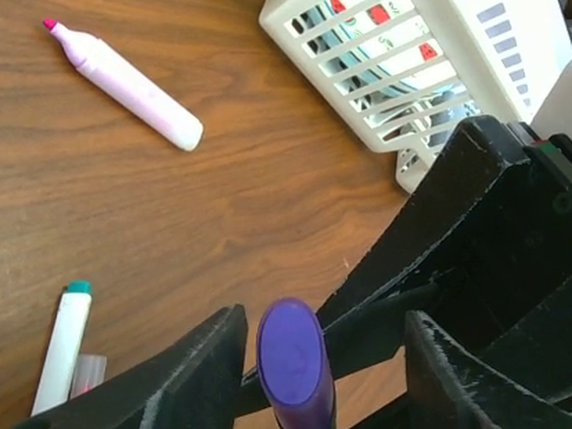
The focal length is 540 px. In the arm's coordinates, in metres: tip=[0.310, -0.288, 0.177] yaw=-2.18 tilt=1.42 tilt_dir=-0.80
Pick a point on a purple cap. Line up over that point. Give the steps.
Purple cap: pixel (291, 348)
Going straight down, the gripper lands at: (43, 395)
Gap right in the image ≈ -0.019 m, after correcting for the viewing angle (in raw pixels, the point is right of the landing spot)
Gap up in the image ≈ -0.012 m, after correcting for the viewing angle (in raw pixels, the point is above the landing spot)
Image right, in the arm's axes = (cos(yaw), sin(yaw)) = (cos(-2.18), sin(-2.18)) = (-0.572, -0.820)
Image up, in the arm's axes = (-sin(yaw), cos(yaw)) = (0.820, -0.572)
Move = gap right × image right + gap up × image up = -0.019 × (-0.572, -0.820) + (-0.012) × (0.820, -0.572) = (0.001, 0.022) m
Goal = tip + move = (0.310, -0.288) + (0.001, 0.022) = (0.311, -0.266) m
Distance to move = √(0.001² + 0.022²) = 0.022 m
Lined up already (within 0.02 m)? 0.022 ≥ 0.02, so no
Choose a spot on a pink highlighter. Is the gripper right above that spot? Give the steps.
Pink highlighter: pixel (90, 56)
Going straight down, the gripper lands at: (43, 395)
Gap right in the image ≈ -0.027 m, after correcting for the viewing angle (in raw pixels, the point is right of the landing spot)
Gap up in the image ≈ 0.174 m
Image right, in the arm's axes = (cos(yaw), sin(yaw)) = (cos(-2.18), sin(-2.18)) = (-0.572, -0.820)
Image up, in the arm's axes = (-sin(yaw), cos(yaw)) = (0.820, -0.572)
Move = gap right × image right + gap up × image up = -0.027 × (-0.572, -0.820) + 0.174 × (0.820, -0.572) = (0.158, -0.077) m
Goal = tip + move = (0.310, -0.288) + (0.158, -0.077) = (0.468, -0.365) m
Distance to move = √(0.158² + (-0.077)²) = 0.176 m
Lined up (within 0.02 m)? 0.176 ≥ 0.02, so no
